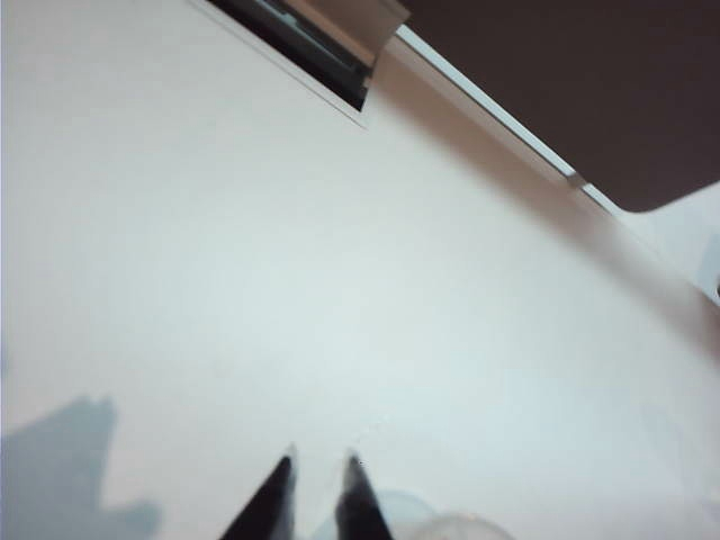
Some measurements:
Which is nearer in depth, the spot at (234, 45) or the spot at (129, 70)? Answer: spot at (129, 70)
Between the spot at (72, 422) and the spot at (234, 45), what's the distance, in cm? No need to be exact. Digits only. Answer: 31
From this vantage point, how far off is the spot at (72, 422), in cm? No need to be exact. Digits only. Answer: 27
From where this photo was taken, how far away is the spot at (462, 263), in cm? No need to be exact. Digits only. Answer: 50
